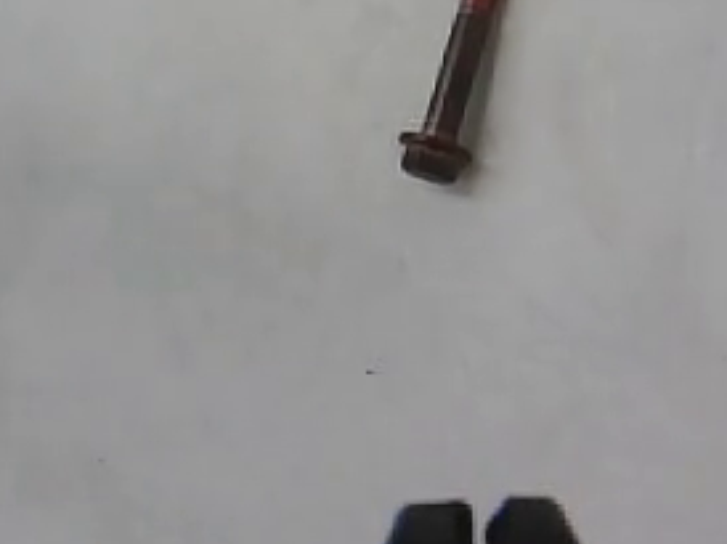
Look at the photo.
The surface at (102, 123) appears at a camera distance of 16.5 in.
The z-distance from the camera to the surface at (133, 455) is 15.6 in.
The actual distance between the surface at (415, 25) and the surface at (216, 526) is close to 6.0 in.
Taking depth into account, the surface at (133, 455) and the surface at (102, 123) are 4.1 in apart.
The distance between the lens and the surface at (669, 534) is 12.1 in.
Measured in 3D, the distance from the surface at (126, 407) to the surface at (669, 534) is 6.7 in.
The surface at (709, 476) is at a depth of 11.9 in.
